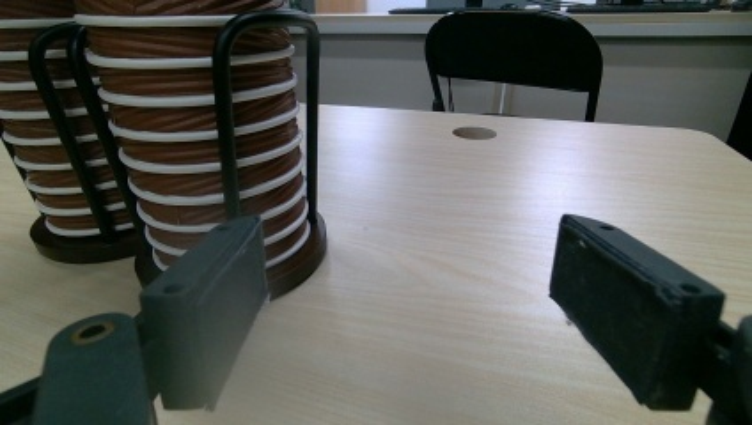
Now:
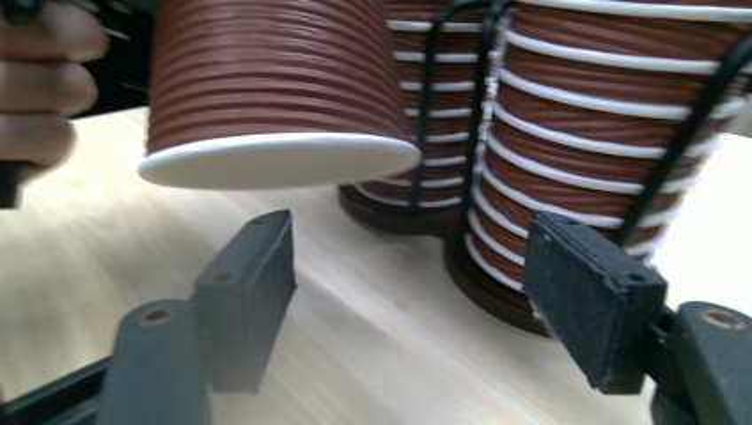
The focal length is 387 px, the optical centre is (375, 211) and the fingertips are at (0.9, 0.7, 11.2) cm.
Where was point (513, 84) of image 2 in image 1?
[114, 101]
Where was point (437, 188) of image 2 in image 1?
[121, 209]
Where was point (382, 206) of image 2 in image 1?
[74, 239]
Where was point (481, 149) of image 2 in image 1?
[125, 168]
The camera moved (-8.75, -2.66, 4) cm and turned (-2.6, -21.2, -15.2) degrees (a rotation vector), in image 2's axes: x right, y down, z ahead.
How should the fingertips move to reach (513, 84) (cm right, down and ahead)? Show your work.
Match in image 1: (114, 101)
Lens distortion: small
Corrected for the turn = (114, 101) rotated by (2.6, 21.2, 15.2) degrees = (317, 59)
Parallax in x = 317 - 513 = -196 px
Pixels from centre = 317 - 375 = -58 px
Depth = (focal length * move right - pixels from centre * move ahead) / parallax = (387 * (-8.75) - (-58) * 4) / (-196) = (-3386.25 - (-232)) / (-196) = -3154.25 / (-196) = 16.1 cm
Right of the camera = (x - centre x) * depth / focal length = (513 - 375) * 16.1 / 387 = 5.7 cm
Down from the camera = (y - centre y) * depth / focal length = (84 - 211) * 16.1 / 387 = -5.3 cm
From the fingertips = (right, down, depth) - fingertips = (5.7, -5.3, 16.1) - (0.9, 0.7, 11.2) = (4.8, -6.0, 4.9) cm
Between the fingers? no
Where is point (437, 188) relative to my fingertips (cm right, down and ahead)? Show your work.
Match in image 1: (121, 209)
Lens distortion: small
Corrected for the turn = (121, 209) rotated by (2.6, 21.2, 15.2) degrees = (300, 153)
Parallax in x = 300 - 437 = -137 px
Pixels from centre = 300 - 375 = -75 px
Depth = (focal length * move right - pixels from centre * move ahead) / parallax = (387 * (-8.75) - (-75) * 4) / (-137) = (-3386.25 - (-300)) / (-137) = -3086.25 / (-137) = 22.5 cm
Right of the camera = (x - centre x) * depth / focal length = (437 - 375) * 22.5 / 387 = 3.6 cm
Down from the camera = (y - centre y) * depth / focal length = (188 - 211) * 22.5 / 387 = -1.3 cm
From the fingertips = (right, down, depth) - fingertips = (3.6, -1.3, 22.5) - (0.9, 0.7, 11.2) = (2.7, -2.0, 11.3) cm
Between the fingers? no
